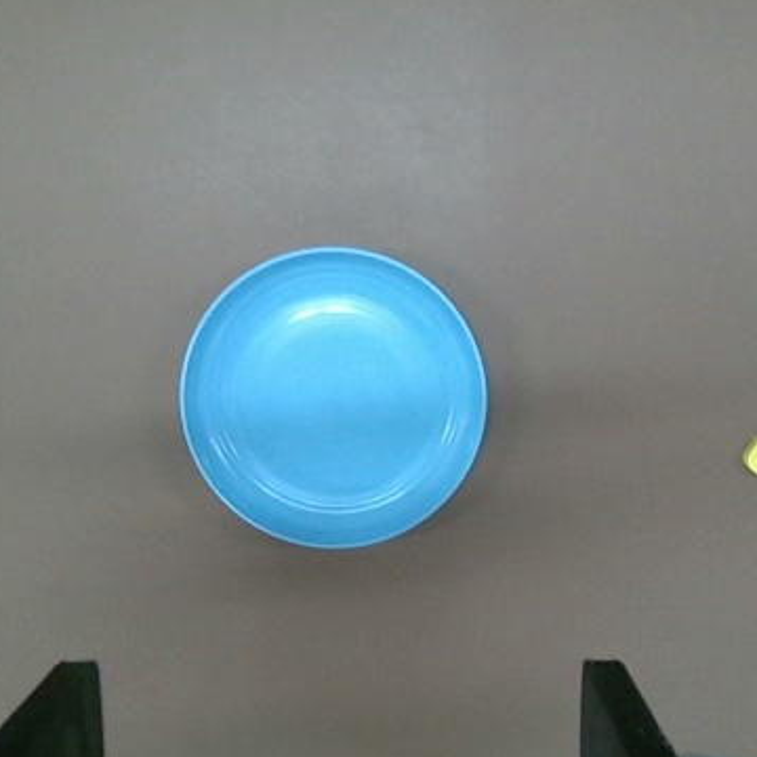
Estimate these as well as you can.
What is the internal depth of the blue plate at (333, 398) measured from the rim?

19 millimetres

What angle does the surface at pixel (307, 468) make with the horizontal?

4 degrees

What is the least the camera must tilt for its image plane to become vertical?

82 degrees

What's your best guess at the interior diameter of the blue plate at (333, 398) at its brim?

186 millimetres

